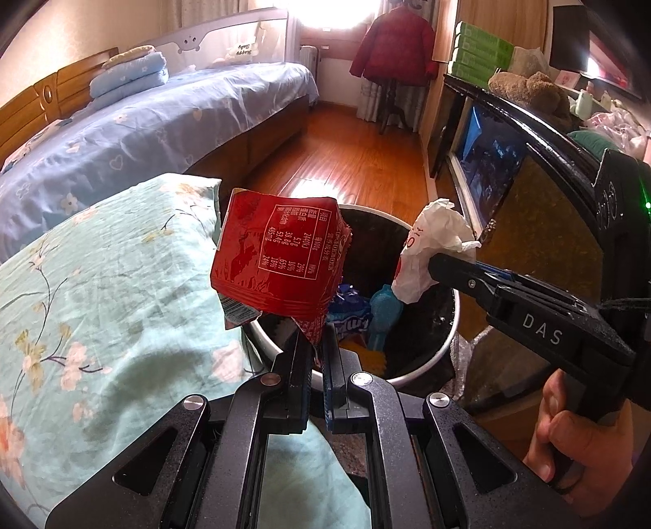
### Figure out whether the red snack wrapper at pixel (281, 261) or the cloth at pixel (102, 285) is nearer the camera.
I'd say the red snack wrapper.

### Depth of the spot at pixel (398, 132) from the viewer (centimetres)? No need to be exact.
183 centimetres.

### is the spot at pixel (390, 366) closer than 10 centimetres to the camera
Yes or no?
no

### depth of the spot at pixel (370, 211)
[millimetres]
Looks like 280 millimetres.

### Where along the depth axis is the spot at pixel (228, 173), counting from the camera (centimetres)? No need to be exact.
Somewhere near 90 centimetres.

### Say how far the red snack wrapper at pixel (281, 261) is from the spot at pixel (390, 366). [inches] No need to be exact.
Somewhere around 9 inches.

